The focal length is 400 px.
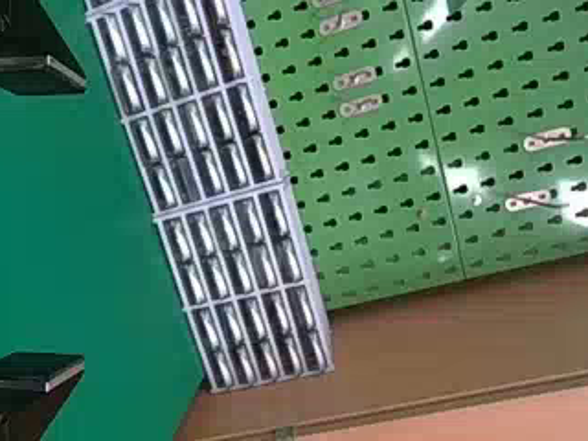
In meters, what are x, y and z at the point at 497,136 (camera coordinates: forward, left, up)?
(0.734, -0.364, 0.151)

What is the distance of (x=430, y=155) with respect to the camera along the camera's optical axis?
749 millimetres

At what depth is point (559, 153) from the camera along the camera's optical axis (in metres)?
0.73

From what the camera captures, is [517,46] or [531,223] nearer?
[517,46]

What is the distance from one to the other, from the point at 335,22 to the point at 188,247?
47.6 centimetres

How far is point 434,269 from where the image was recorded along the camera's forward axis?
79.0 cm

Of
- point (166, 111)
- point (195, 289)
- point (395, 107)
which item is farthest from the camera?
point (395, 107)

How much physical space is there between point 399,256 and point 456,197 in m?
0.15

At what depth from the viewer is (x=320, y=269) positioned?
0.81m

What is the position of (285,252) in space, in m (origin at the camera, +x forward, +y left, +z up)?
(0.645, 0.015, -0.052)

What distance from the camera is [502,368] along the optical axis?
574 mm

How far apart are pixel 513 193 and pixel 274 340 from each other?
51.0 centimetres

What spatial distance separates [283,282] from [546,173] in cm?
51.4

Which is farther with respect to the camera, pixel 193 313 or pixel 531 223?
pixel 531 223

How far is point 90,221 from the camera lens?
0.50 m

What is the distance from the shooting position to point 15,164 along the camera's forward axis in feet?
1.34

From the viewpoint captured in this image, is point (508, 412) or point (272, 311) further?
point (272, 311)

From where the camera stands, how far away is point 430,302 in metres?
0.80

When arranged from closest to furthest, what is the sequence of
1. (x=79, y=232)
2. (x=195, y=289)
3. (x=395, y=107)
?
1. (x=79, y=232)
2. (x=195, y=289)
3. (x=395, y=107)

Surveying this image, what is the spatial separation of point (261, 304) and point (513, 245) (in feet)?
1.60

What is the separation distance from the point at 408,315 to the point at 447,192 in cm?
24.6

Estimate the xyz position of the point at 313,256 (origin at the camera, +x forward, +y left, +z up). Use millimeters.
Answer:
(803, -37, -72)

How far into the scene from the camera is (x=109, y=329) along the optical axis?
0.49m
